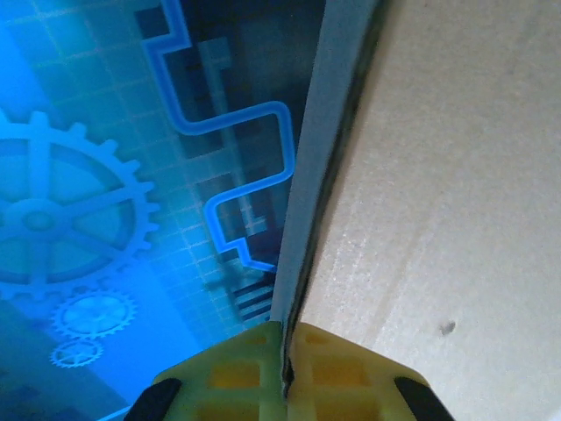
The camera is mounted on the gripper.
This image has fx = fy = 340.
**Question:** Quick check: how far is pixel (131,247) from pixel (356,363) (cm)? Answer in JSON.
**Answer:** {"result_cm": 49.4}

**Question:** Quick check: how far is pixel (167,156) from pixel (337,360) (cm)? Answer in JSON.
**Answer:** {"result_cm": 41.2}

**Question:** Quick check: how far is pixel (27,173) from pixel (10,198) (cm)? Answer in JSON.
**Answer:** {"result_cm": 4.0}

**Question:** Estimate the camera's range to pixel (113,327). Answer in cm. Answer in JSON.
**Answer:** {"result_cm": 59.1}

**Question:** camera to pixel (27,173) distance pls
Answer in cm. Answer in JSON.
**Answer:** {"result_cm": 38.6}

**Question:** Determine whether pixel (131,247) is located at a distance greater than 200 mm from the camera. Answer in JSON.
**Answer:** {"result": true}

